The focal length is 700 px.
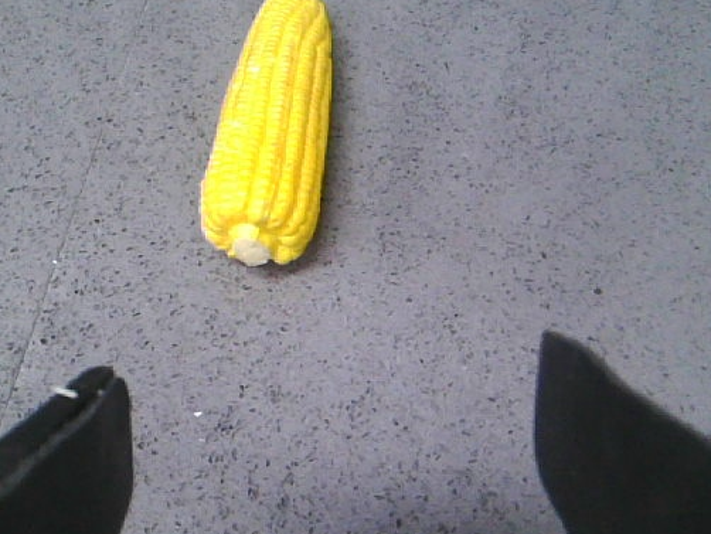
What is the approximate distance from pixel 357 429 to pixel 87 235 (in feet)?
0.484

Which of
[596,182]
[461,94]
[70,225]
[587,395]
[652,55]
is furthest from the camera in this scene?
[652,55]

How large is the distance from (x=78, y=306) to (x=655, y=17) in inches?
14.14

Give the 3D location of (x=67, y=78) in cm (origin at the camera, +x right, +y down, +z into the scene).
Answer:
(-15.2, -9.9, 35.9)

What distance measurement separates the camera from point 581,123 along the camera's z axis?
36.6 cm

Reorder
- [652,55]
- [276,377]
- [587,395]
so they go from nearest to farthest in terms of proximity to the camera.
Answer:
[587,395]
[276,377]
[652,55]

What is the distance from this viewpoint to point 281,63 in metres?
0.313

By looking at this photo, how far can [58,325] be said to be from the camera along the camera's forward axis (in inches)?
11.22

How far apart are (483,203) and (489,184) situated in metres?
0.012

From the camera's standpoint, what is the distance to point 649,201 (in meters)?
0.341

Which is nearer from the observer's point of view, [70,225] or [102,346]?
[102,346]

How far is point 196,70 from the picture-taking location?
0.369 meters

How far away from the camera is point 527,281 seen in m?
0.312

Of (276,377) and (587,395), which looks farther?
(276,377)

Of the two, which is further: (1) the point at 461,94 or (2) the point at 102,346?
(1) the point at 461,94

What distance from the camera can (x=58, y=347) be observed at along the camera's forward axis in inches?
11.02

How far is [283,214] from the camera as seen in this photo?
0.910ft

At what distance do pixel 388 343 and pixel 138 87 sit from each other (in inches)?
7.57

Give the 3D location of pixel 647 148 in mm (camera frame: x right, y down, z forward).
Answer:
(148, -61, 360)

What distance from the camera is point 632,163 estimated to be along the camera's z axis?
1.159 feet

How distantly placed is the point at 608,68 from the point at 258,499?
29.3cm

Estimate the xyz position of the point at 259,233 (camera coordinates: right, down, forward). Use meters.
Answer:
(-0.038, -0.014, 0.276)

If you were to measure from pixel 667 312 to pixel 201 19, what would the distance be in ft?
0.940
